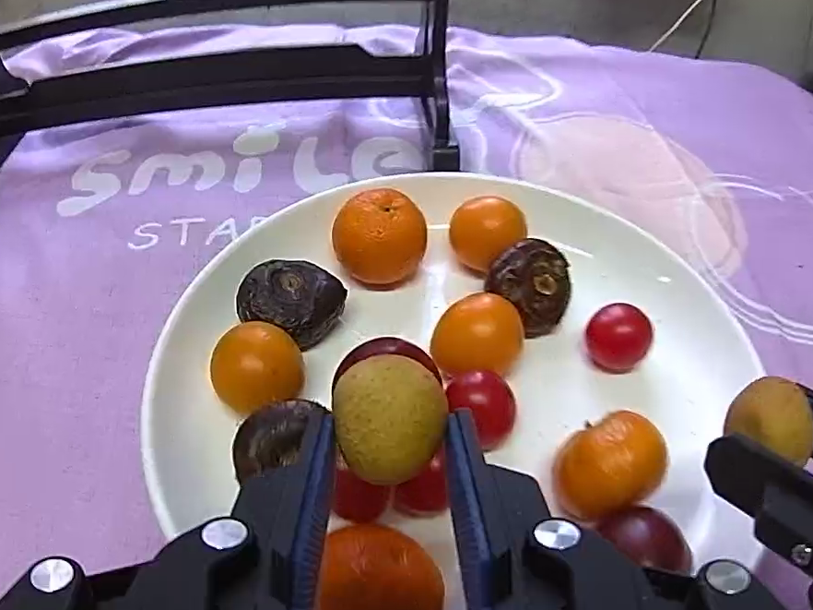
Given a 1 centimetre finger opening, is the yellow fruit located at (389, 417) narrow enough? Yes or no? No
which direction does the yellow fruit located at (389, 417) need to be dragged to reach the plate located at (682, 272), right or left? Right
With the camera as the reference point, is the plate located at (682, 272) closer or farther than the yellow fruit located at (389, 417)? Farther
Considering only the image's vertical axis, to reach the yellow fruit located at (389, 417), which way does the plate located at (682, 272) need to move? Down
